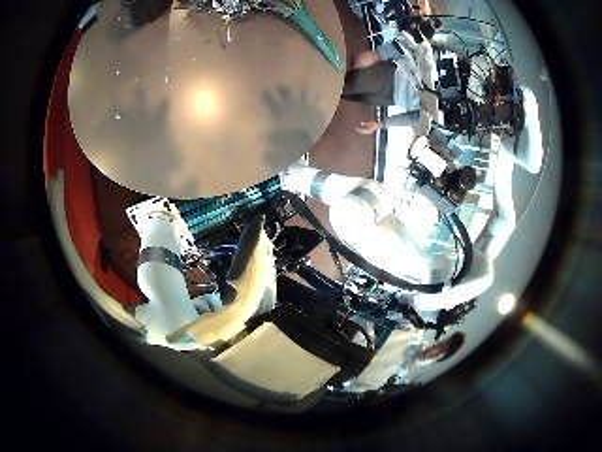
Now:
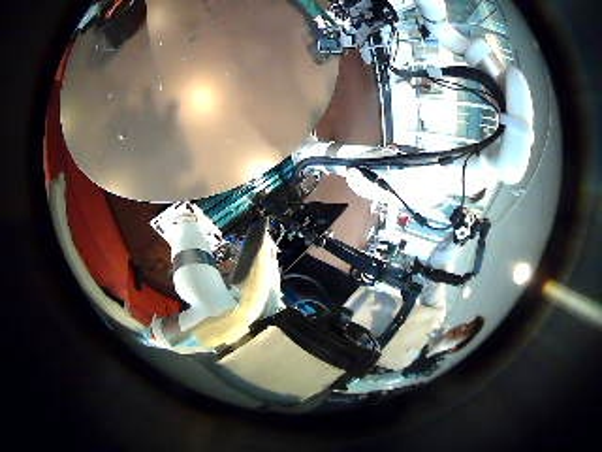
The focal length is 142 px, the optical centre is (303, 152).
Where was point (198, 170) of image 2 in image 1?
[187, 171]
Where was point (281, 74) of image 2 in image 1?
[284, 94]
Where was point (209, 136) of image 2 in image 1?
[202, 139]
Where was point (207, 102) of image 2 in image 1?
[207, 105]
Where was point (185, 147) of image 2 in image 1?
[175, 144]
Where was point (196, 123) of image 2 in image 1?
[194, 124]
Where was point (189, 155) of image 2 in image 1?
[177, 153]
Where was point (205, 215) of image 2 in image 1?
[181, 218]
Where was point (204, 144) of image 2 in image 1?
[194, 145]
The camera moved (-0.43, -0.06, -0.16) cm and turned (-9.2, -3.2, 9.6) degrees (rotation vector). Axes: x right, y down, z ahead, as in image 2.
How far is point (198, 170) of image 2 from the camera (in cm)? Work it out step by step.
Match in image 1: (187, 171)
Lens distortion: too large to triangulate
Depth by eye ~ 23.8 cm
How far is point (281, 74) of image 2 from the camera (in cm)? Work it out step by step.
Match in image 1: (284, 94)
Lens distortion: too large to triangulate
Depth by eye ~ 32.8 cm
